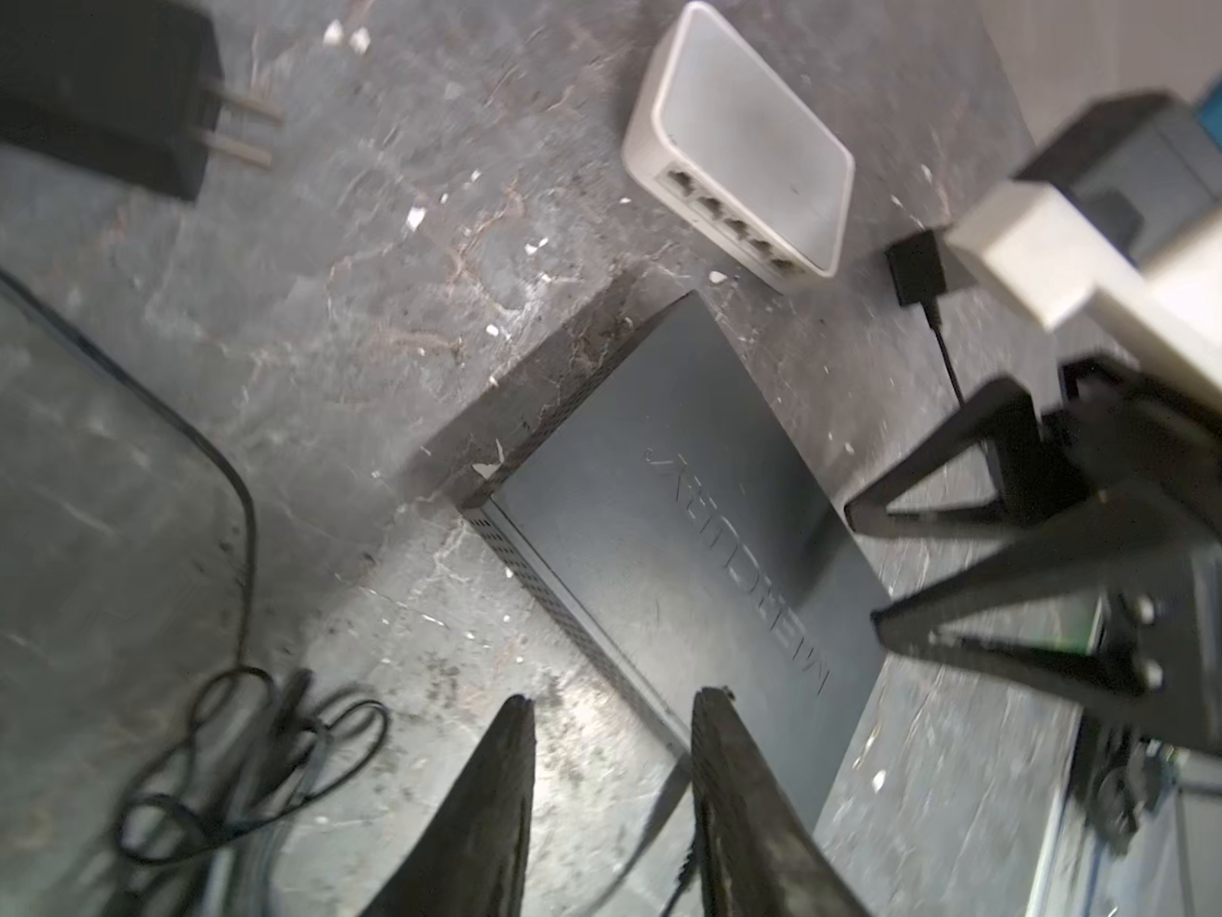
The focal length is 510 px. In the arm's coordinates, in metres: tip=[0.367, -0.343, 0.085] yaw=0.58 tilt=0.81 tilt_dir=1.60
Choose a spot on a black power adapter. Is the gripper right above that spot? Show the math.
Black power adapter: pixel (66, 88)
Going straight down, the gripper lands at: (494, 660)
Gap right in the picture ≈ -0.102 m
Gap up in the picture ≈ 0.113 m
Picture right, in the arm's axes = (cos(yaw), sin(yaw)) = (cos(0.58), sin(0.58)) = (0.836, 0.548)
Picture up, in the arm's axes = (-sin(yaw), cos(yaw)) = (-0.548, 0.836)
Move = gap right × picture right + gap up × picture up = -0.102 × (0.836, 0.548) + 0.113 × (-0.548, 0.836) = (-0.147, 0.039) m
Target = tip + move = (0.367, -0.343) + (-0.147, 0.039) = (0.220, -0.304) m
Distance to move = √((-0.147)² + 0.039²) = 0.152 m
Lined up (within 0.02 m)? 0.152 ≥ 0.02, so no
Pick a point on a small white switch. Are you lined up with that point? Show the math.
Small white switch: pixel (740, 157)
Going straight down, the gripper lands at: (494, 660)
Gap right in the picture ≈ 0.082 m
Gap up in the picture ≈ 0.172 m
Picture right, in the arm's axes = (cos(yaw), sin(yaw)) = (cos(0.58), sin(0.58)) = (0.836, 0.548)
Picture up, in the arm's axes = (-sin(yaw), cos(yaw)) = (-0.548, 0.836)
Move = gap right × picture right + gap up × picture up = 0.082 × (0.836, 0.548) + 0.172 × (-0.548, 0.836) = (-0.026, 0.189) m
Target = tip + move = (0.367, -0.343) + (-0.026, 0.189) = (0.341, -0.154) m
Distance to move = √((-0.026)² + 0.189²) = 0.191 m
Lined up (within 0.02 m)? 0.191 ≥ 0.02, so no
